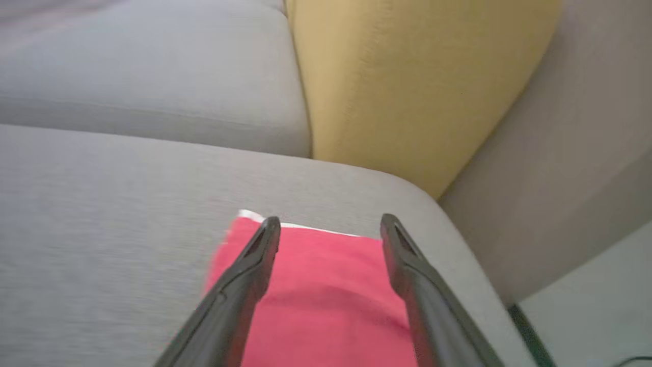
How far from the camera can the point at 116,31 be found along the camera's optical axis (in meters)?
0.503

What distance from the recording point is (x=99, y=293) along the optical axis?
0.159m

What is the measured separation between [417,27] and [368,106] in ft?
0.395

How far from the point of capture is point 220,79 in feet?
1.583

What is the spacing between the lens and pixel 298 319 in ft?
0.600

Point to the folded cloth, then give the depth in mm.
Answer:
(326, 300), 195 mm

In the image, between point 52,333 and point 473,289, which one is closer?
point 52,333

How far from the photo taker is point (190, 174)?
26.4 cm

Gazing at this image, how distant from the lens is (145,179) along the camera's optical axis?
240mm

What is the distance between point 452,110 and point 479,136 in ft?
0.326

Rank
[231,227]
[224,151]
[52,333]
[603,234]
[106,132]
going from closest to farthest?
[52,333], [231,227], [224,151], [106,132], [603,234]

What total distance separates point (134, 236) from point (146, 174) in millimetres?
80

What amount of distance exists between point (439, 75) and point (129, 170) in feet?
1.374

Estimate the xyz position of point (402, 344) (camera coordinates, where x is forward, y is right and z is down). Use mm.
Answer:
(187, 56, 105)

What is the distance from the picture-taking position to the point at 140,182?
0.771ft

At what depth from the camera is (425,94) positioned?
39.4 centimetres

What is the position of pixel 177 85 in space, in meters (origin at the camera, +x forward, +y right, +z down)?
(0.430, -0.260, -0.207)

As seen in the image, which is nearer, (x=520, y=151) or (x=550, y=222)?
(x=550, y=222)
